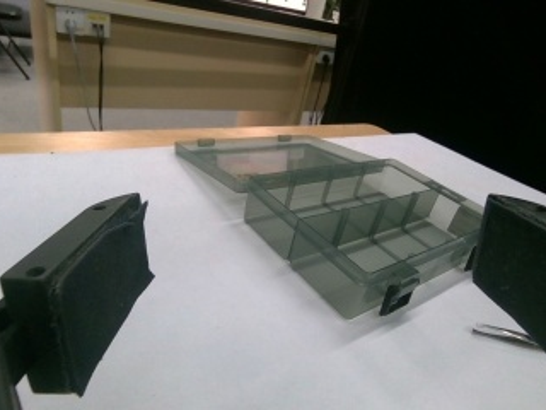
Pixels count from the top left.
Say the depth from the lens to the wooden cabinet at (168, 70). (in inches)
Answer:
approx. 58.3 inches
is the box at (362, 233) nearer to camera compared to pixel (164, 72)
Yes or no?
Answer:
yes
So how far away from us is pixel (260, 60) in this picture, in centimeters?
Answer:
approx. 163.0 centimeters
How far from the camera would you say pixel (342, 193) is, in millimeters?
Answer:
approx. 389 millimeters
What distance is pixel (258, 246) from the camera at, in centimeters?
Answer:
approx. 29.1 centimeters
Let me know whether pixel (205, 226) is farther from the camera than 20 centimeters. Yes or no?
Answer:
yes
